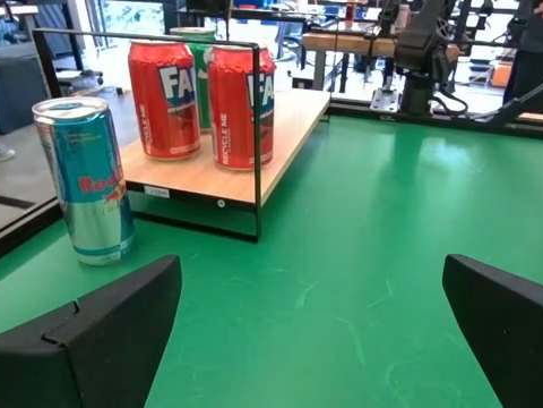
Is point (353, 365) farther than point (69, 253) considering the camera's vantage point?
No

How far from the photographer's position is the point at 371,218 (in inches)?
16.30

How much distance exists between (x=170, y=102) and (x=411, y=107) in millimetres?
510

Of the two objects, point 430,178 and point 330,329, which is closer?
point 330,329

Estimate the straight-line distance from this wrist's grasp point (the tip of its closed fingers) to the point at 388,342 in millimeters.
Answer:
193

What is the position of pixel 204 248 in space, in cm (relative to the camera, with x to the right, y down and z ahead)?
(-6.5, 4.4, 35.8)

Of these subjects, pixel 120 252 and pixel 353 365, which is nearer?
pixel 353 365

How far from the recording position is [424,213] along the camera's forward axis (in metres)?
0.427

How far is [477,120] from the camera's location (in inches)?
27.00

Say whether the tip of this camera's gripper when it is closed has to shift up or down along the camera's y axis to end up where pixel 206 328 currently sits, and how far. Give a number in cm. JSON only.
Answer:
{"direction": "down", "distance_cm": 7.3}

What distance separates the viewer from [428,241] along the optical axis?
37.7 cm

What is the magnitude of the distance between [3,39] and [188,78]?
10.191 ft

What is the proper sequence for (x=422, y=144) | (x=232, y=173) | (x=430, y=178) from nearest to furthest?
(x=232, y=173)
(x=430, y=178)
(x=422, y=144)

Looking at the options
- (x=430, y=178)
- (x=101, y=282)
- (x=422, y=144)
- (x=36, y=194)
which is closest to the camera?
(x=101, y=282)

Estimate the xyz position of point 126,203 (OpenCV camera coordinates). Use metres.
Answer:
(-0.128, 0.000, 0.326)

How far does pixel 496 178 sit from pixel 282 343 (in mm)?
426

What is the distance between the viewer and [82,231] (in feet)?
1.016

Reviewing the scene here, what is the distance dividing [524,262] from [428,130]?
388 millimetres

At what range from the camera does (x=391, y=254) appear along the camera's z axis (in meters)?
0.359

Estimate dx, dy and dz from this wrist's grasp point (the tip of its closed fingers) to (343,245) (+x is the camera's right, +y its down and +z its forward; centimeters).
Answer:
(6.1, 2.1, 26.1)

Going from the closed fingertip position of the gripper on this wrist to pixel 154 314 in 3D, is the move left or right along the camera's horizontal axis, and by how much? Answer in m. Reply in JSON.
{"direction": "left", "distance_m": 0.041}

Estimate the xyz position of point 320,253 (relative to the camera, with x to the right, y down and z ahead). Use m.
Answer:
(0.048, 0.048, 0.358)

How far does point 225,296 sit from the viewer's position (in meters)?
0.304

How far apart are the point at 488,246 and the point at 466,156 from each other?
0.830ft

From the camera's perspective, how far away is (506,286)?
80mm

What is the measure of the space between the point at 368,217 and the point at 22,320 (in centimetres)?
33.8

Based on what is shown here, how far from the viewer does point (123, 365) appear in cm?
7.5
